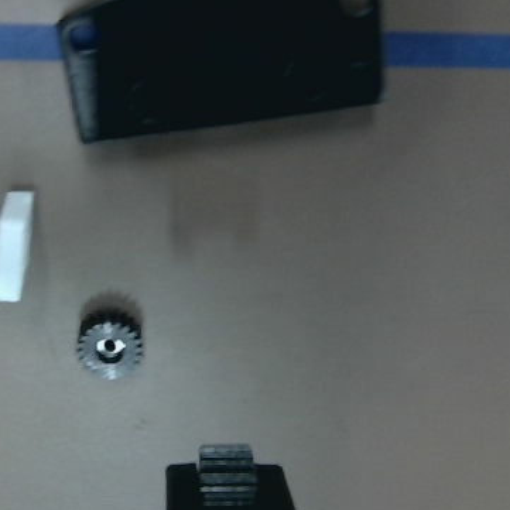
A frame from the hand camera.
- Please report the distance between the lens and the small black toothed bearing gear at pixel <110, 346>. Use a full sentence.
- Relative to the camera, the small black toothed bearing gear at pixel <110, 346> sits at a depth of 20.7 cm.
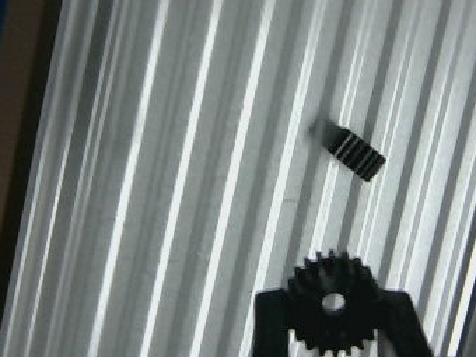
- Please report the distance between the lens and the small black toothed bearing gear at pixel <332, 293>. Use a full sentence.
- Relative to the camera, the small black toothed bearing gear at pixel <332, 293> sits at a depth of 15.2 cm.
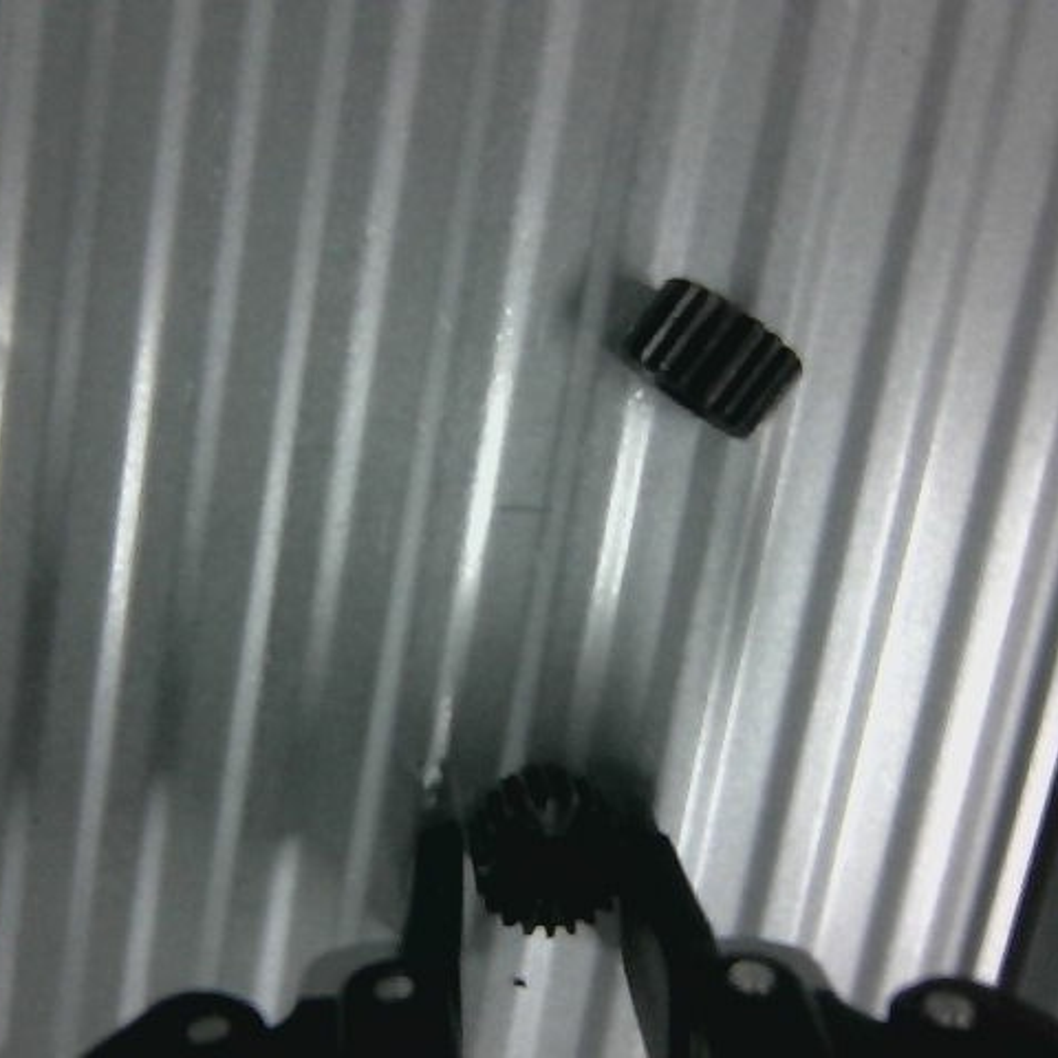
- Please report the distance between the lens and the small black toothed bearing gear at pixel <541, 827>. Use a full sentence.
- Relative to the camera, the small black toothed bearing gear at pixel <541, 827> sits at a depth of 14.6 cm.
